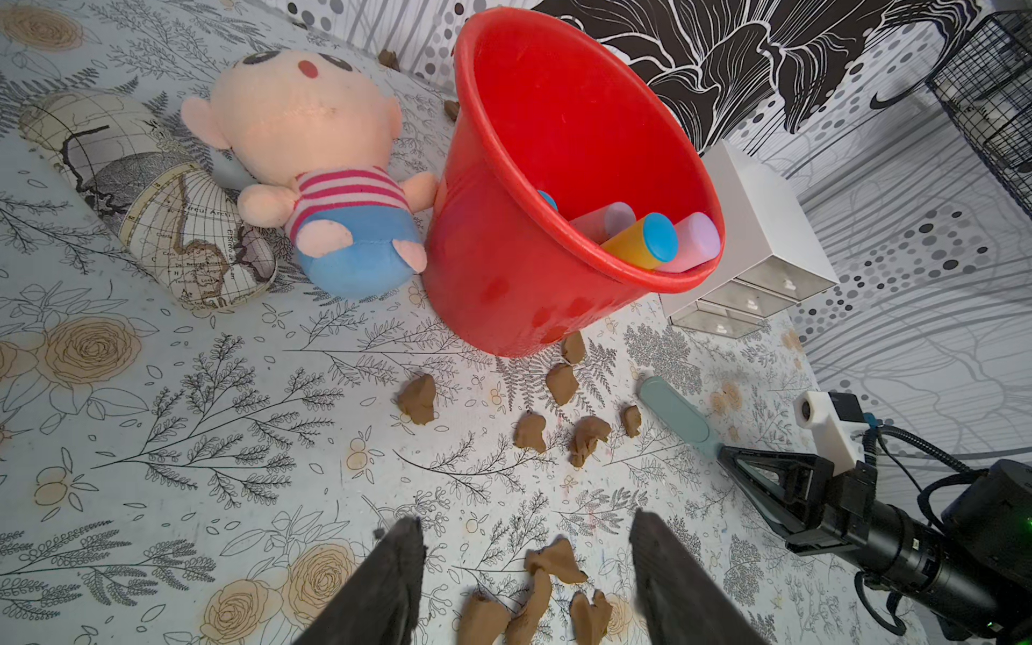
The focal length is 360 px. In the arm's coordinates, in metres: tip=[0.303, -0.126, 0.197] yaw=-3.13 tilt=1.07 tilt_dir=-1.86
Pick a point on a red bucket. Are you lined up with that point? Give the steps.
Red bucket: pixel (502, 269)
Where the gripper would land, going straight down: (382, 540)
Gap right in the image ≈ 0.022 m
Gap up in the image ≈ 0.133 m
Image right, in the arm's axes = (cos(yaw), sin(yaw)) = (cos(-3.13), sin(-3.13)) = (-1.000, -0.012)
Image up, in the arm's axes = (-sin(yaw), cos(yaw)) = (0.012, -1.000)
Move = gap right × image right + gap up × image up = 0.022 × (-1.000, -0.012) + 0.133 × (0.012, -1.000) = (-0.020, -0.133) m
Goal = tip + move = (0.303, -0.126) + (-0.020, -0.133) = (0.283, -0.259) m
Distance to move = √((-0.020)² + (-0.133)²) = 0.134 m
Lined up (within 0.02 m)? 0.134 ≥ 0.02, so no
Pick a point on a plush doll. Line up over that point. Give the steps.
Plush doll: pixel (335, 184)
Where the gripper would land, going straight down: (382, 540)
Gap right in the image ≈ -0.082 m
Gap up in the image ≈ 0.193 m
Image right, in the arm's axes = (cos(yaw), sin(yaw)) = (cos(-3.13), sin(-3.13)) = (-1.000, -0.012)
Image up, in the arm's axes = (-sin(yaw), cos(yaw)) = (0.012, -1.000)
Move = gap right × image right + gap up × image up = -0.082 × (-1.000, -0.012) + 0.193 × (0.012, -1.000) = (0.084, -0.192) m
Goal = tip + move = (0.303, -0.126) + (0.084, -0.192) = (0.387, -0.318) m
Distance to move = √(0.084² + (-0.192)²) = 0.210 m
Lined up already (within 0.02 m)? 0.210 ≥ 0.02, so no
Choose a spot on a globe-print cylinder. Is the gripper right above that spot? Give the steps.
Globe-print cylinder: pixel (150, 194)
Where the gripper would land, going straight down: (382, 540)
Gap right in the image ≈ -0.175 m
Gap up in the image ≈ 0.168 m
Image right, in the arm's axes = (cos(yaw), sin(yaw)) = (cos(-3.13), sin(-3.13)) = (-1.000, -0.012)
Image up, in the arm's axes = (-sin(yaw), cos(yaw)) = (0.012, -1.000)
Move = gap right × image right + gap up × image up = -0.175 × (-1.000, -0.012) + 0.168 × (0.012, -1.000) = (0.177, -0.166) m
Goal = tip + move = (0.303, -0.126) + (0.177, -0.166) = (0.480, -0.292) m
Distance to move = √(0.177² + (-0.166)²) = 0.243 m
Lined up (within 0.02 m)? 0.243 ≥ 0.02, so no
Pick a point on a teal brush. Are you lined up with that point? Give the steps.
Teal brush: pixel (675, 416)
Where the gripper would land, going straight down: (382, 540)
Gap right in the image ≈ 0.304 m
Gap up in the image ≈ 0.119 m
Image right, in the arm's axes = (cos(yaw), sin(yaw)) = (cos(-3.13), sin(-3.13)) = (-1.000, -0.012)
Image up, in the arm's axes = (-sin(yaw), cos(yaw)) = (0.012, -1.000)
Move = gap right × image right + gap up × image up = 0.304 × (-1.000, -0.012) + 0.119 × (0.012, -1.000) = (-0.303, -0.123) m
Goal = tip + move = (0.303, -0.126) + (-0.303, -0.123) = (0.000, -0.249) m
Distance to move = √((-0.303)² + (-0.123)²) = 0.327 m
Lined up (within 0.02 m)? 0.327 ≥ 0.02, so no
